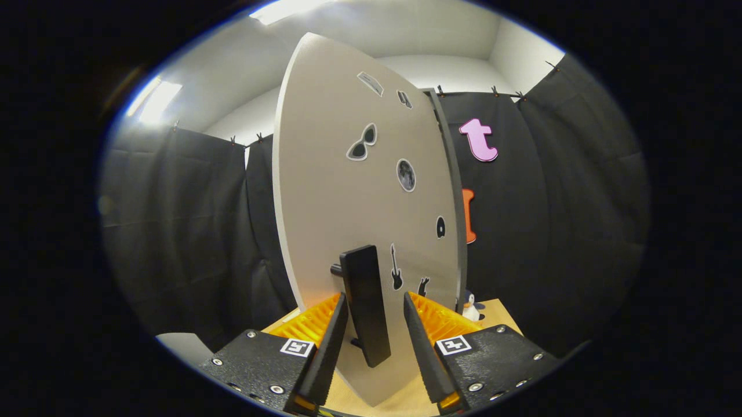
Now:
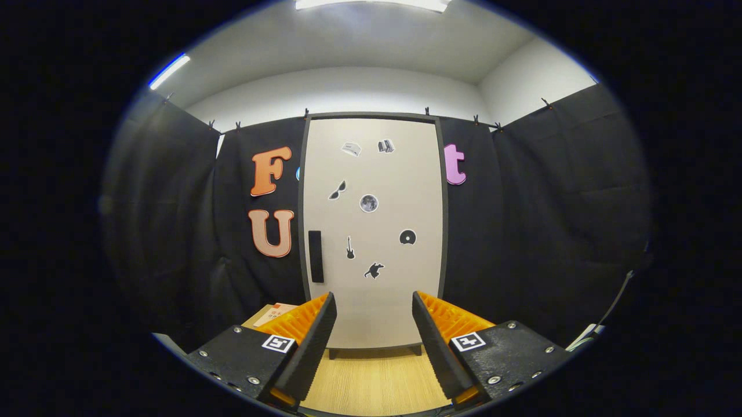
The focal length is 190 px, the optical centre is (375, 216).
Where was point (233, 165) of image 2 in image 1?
[262, 174]
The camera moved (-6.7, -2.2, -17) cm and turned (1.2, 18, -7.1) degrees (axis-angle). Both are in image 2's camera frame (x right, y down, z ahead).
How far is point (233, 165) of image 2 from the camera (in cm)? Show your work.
Match in image 1: (262, 174)
Lens distortion: too large to triangulate
Estimated depth ≈ 99.2 cm
